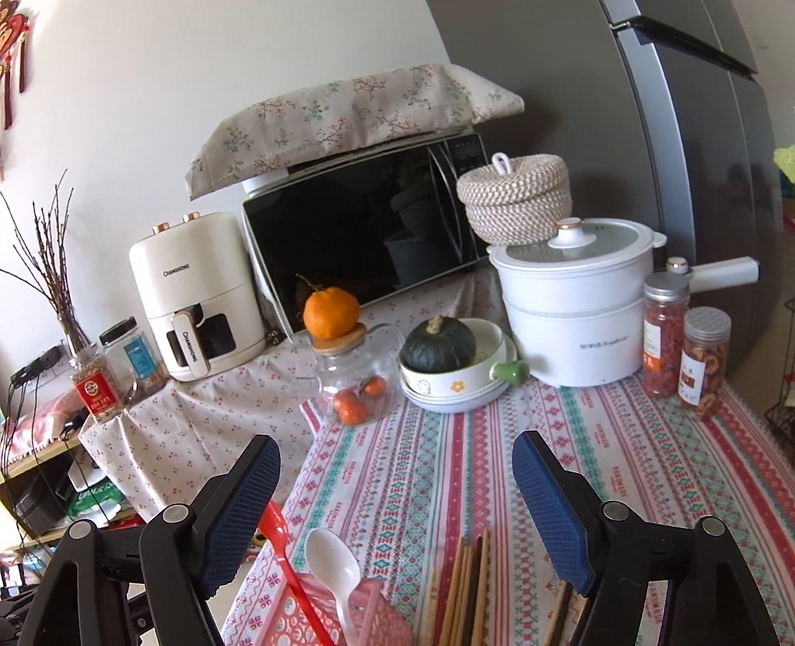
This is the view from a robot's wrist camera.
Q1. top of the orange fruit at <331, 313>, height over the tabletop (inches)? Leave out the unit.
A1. 7.6

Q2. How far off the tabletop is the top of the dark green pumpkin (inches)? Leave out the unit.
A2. 4.5

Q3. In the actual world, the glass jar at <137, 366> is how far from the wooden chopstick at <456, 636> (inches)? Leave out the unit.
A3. 28.0

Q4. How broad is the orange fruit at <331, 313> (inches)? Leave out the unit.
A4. 3.3

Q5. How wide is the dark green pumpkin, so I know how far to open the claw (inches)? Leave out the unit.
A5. 4.1

